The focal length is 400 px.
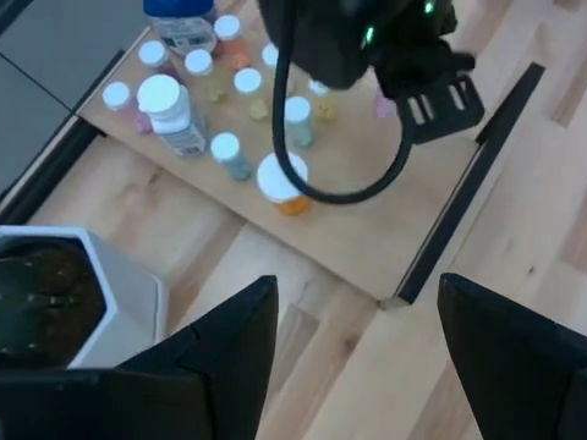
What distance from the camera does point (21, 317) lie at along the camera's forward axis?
0.283 meters

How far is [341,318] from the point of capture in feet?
1.377

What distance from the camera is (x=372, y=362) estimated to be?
0.404 meters

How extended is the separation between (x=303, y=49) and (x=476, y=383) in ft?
0.580

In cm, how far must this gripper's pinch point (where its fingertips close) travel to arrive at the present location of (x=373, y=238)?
29.2

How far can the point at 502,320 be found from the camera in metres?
0.073

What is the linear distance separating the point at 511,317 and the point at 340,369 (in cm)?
35.9

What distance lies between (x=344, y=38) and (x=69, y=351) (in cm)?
31.3

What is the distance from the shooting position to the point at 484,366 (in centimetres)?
7.9

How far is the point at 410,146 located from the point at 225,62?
28.3 cm

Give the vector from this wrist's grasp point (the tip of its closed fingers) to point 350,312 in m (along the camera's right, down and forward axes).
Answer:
(0.043, 0.079, 0.312)

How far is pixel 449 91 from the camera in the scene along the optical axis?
26.7 cm

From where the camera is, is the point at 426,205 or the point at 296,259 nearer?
the point at 426,205

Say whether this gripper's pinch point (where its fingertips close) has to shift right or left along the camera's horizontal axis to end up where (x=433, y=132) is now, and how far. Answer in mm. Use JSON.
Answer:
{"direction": "right", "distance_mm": 78}

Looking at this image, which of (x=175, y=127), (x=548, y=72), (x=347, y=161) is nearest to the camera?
(x=175, y=127)

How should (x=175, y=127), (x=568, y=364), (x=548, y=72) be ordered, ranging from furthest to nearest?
(x=548, y=72), (x=175, y=127), (x=568, y=364)

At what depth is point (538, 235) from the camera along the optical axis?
1.367 feet

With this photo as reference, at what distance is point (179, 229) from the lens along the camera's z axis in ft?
1.539

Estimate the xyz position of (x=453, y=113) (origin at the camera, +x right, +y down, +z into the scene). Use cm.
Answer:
(10.9, -7.3, 26.4)

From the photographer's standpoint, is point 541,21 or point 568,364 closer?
point 568,364

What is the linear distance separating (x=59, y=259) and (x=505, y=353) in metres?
0.357

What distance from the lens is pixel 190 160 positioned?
0.441 meters

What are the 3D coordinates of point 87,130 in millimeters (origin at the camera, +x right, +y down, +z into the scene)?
(-250, -110, 501)

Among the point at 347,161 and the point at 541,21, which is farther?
the point at 541,21

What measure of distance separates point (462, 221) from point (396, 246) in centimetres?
10.0

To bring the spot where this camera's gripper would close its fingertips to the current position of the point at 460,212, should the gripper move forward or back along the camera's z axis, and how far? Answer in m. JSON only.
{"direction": "forward", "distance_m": 0.146}

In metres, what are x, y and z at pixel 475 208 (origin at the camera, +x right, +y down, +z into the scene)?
(0.206, -0.013, 0.434)
